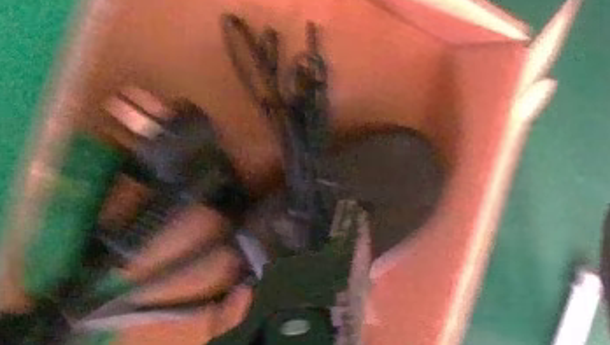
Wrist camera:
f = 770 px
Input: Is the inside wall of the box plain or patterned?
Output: Plain, no pattern
Input: I want to know how far the point at x=197, y=56 is from the camera. Answer in centimeters. Reply in plain English.
Output: The point at x=197, y=56 lies at roughly 30.5 cm from the camera.
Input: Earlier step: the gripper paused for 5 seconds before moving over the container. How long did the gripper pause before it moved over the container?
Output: The gripper paused for 5 seconds.
Input: Can you tell how far the point at x=390, y=177 is from the camera in centimeters? Reply in plain English.
Output: The scene depth at the point at x=390, y=177 is 34.0 cm.
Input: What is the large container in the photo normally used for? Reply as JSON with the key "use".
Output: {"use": "holding and storing things"}
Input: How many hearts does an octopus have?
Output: An octopus has three hearts.
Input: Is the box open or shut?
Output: The box is open.
